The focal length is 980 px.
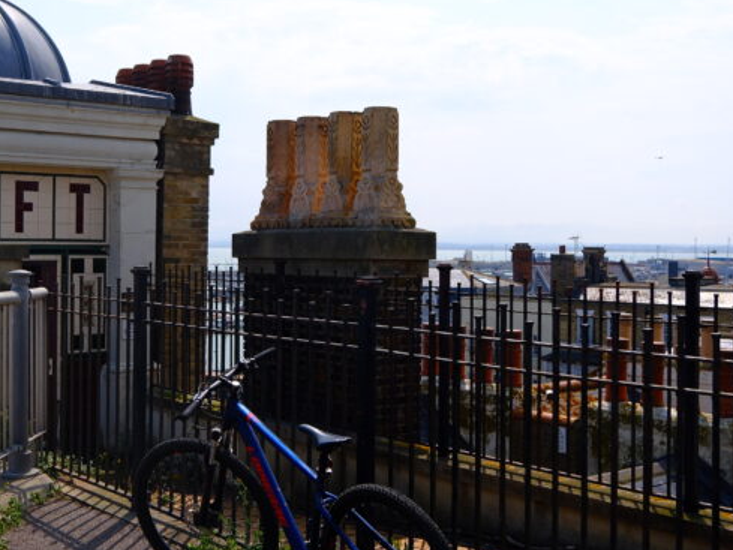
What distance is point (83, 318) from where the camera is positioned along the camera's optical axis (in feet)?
25.4

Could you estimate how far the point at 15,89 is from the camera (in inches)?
436

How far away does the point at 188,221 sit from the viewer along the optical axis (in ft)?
42.8

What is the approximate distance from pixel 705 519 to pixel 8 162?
8.36m

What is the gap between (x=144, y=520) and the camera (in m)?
5.78

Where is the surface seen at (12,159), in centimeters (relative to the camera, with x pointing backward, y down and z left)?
(-1122, -136, 418)

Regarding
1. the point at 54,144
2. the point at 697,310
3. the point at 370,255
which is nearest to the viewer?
the point at 697,310

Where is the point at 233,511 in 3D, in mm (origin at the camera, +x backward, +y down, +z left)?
(-5769, 1392, 791)

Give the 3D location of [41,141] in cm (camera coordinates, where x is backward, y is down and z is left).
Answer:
(-1137, -159, 388)

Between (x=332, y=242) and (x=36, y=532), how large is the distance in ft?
12.1

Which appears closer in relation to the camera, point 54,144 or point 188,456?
point 188,456

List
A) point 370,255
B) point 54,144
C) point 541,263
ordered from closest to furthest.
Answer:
point 370,255 → point 54,144 → point 541,263

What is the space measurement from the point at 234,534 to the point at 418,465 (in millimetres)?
2641

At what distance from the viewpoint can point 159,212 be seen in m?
12.7

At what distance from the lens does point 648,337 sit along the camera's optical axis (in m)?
4.39

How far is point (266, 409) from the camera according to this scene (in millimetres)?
8970

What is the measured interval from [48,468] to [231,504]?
2.75 meters

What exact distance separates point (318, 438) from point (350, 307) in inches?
140

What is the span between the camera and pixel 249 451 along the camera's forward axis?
519cm

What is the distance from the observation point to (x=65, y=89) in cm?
1148

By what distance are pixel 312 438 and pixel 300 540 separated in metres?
0.51

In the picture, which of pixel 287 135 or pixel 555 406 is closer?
pixel 555 406

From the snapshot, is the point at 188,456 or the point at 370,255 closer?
the point at 188,456
